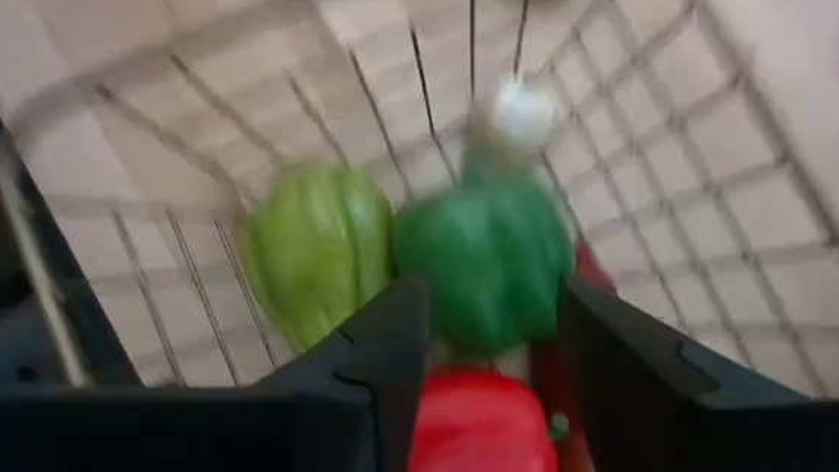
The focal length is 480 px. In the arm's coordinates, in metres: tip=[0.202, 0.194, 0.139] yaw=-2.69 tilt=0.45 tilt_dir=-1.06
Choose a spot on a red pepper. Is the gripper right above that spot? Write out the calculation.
Red pepper: pixel (481, 432)
Where the gripper would land: (488, 271)
Error right in the image ≈ -0.003 m
Error up in the image ≈ -0.060 m
Image right, in the arm's axes = (cos(yaw), sin(yaw)) = (cos(-2.69), sin(-2.69)) = (-0.900, -0.436)
Image up, in the arm's axes = (-sin(yaw), cos(yaw)) = (0.436, -0.900)
Move = error right × image right + error up × image up = -0.003 × (-0.900, -0.436) + (-0.060) × (0.436, -0.900) = (-0.023, 0.055) m
Target = tip + move = (0.202, 0.194) + (-0.023, 0.055) = (0.179, 0.249) m
Length of the move = √((-0.023)² + 0.055²) = 0.060 m
Lined up (within 0.02 m)? 0.060 ≥ 0.02, so no
